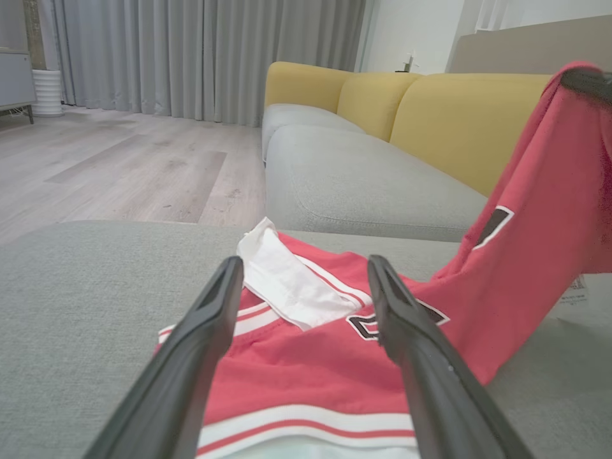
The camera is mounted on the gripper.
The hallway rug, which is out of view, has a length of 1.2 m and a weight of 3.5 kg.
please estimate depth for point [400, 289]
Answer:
3.5 inches
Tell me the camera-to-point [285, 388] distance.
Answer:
7.2 inches
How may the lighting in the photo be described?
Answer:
Bright and fairly even.
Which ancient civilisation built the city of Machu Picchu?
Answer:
The Inca civilisation.
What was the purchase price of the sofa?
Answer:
The price of the sofa cannot be determined from the photo.
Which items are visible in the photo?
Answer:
A sofa, a red and white garment, curtains, a wooden floor and gripper fingers.
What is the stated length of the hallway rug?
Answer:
1.2 m.
